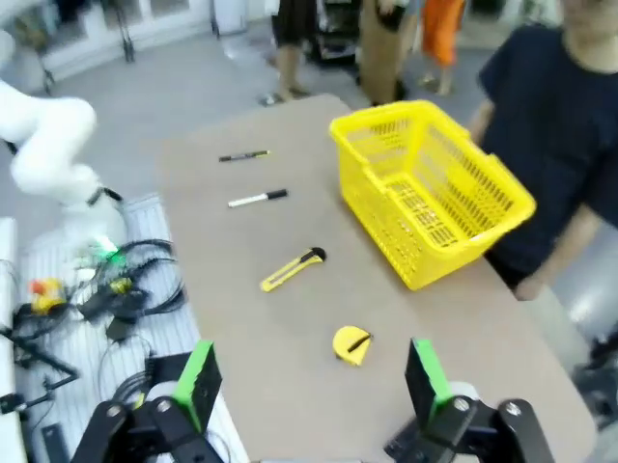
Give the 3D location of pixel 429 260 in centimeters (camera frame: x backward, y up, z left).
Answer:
(-52.5, -3.3, -18.7)

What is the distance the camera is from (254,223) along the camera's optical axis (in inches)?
29.25

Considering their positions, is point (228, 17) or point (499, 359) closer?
point (499, 359)

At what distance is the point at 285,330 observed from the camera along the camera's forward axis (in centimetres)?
60.3

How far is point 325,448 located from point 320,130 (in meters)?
0.779

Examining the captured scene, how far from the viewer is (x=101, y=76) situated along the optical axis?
3.002 metres

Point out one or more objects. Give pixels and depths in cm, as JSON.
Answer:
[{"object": "tape measure", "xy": [351, 344], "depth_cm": 56.4}]

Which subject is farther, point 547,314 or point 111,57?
point 111,57

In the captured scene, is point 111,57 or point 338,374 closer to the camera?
point 338,374

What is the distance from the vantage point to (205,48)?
3.230 metres

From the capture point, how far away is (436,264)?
21.33 inches

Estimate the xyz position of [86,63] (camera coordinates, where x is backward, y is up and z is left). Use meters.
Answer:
(-3.178, 2.092, 2.633)

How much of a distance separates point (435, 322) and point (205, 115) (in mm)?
2389

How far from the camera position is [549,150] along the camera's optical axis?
23.85 inches

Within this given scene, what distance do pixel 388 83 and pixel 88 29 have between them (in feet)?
11.195

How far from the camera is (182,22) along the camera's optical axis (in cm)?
335.3

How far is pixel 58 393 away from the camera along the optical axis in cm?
61.6

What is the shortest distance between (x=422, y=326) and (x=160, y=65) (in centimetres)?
355.6
